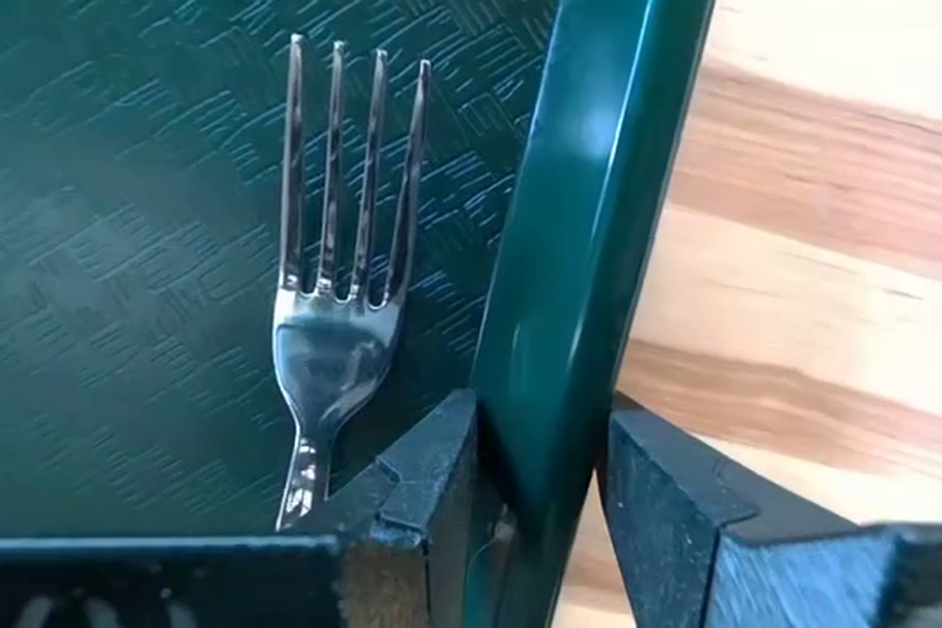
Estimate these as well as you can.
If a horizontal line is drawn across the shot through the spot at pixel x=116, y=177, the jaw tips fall below it.
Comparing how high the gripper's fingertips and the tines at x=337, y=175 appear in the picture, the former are lower.
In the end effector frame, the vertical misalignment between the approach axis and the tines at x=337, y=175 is 4.2 cm up.
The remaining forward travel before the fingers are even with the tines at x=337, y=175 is 2.2 cm.
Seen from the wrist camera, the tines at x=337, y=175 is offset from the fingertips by 4.1 cm to the left.
